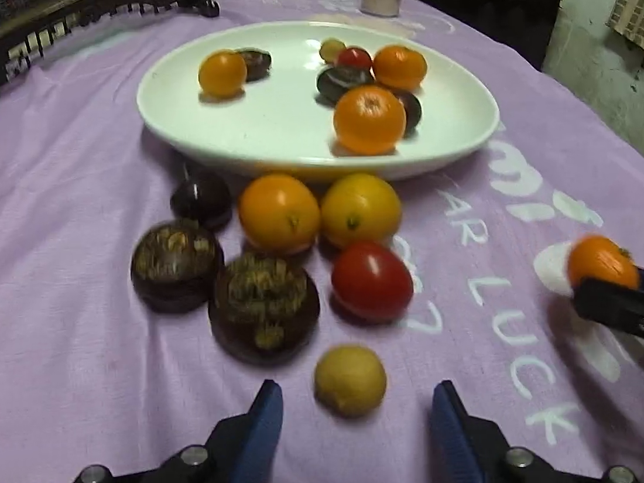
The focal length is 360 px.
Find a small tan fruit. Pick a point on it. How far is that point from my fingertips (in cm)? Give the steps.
Where the fingertips would meet: at (356, 389), depth ~ 13.1 cm
Small tan fruit: at (349, 380), depth ~ 11.5 cm
Ahead = object depth - fingertip depth = 11.5 - 13.1 = -1.6 cm
Right of the fingertips ~ -0.2 cm
Down from the fingertips ~ -0.7 cm
Distance = sqrt(ahead**2 + right**2 + down**2) = sqrt((-1.6)**2 + (-0.2)**2 + (-0.7)**2) = 1.8 cm
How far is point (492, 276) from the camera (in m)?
0.175
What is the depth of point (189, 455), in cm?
7.3
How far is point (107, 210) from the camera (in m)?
0.162
